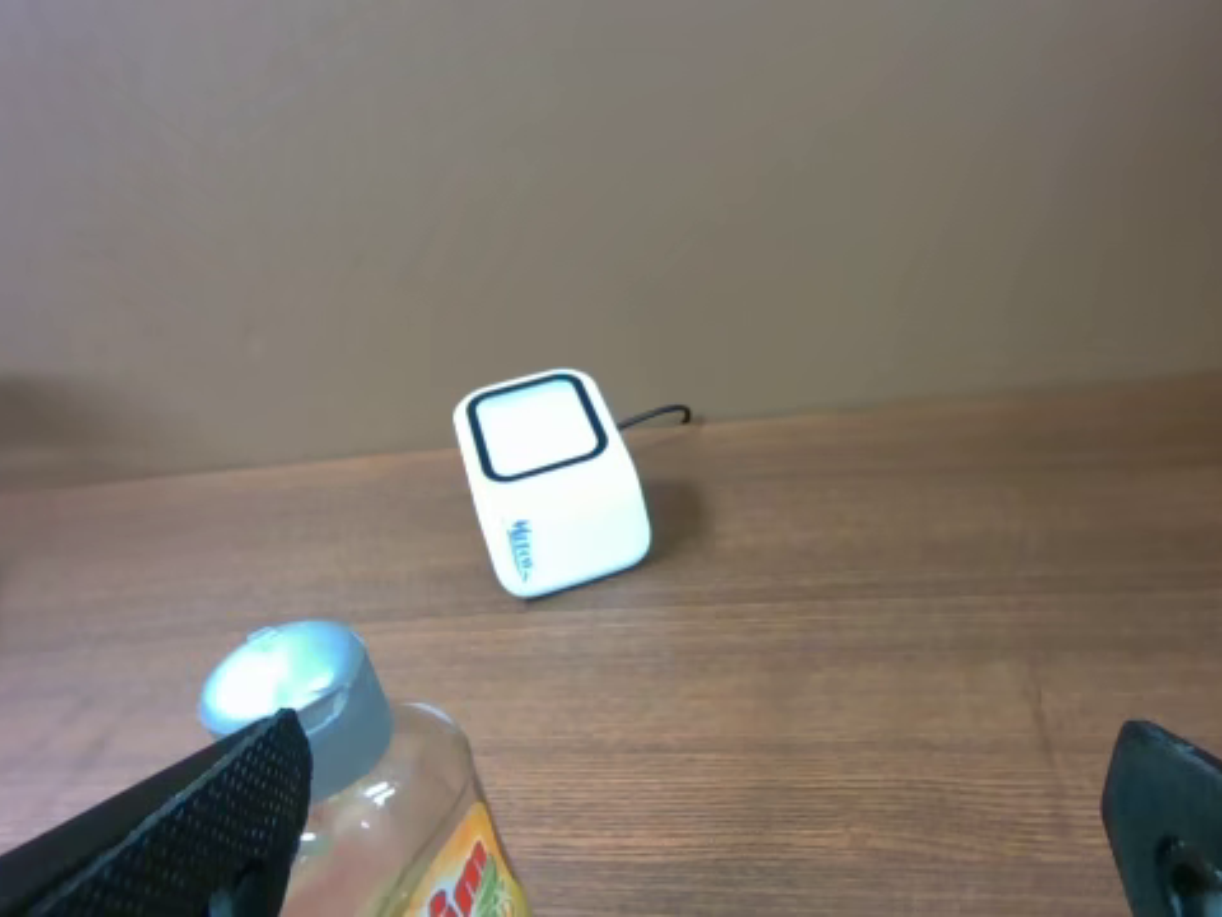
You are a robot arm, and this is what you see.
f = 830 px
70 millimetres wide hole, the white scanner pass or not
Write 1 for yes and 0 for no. 0
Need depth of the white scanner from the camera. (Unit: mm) 452 millimetres
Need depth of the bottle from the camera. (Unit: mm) 169 millimetres
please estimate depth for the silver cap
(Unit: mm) 160 millimetres
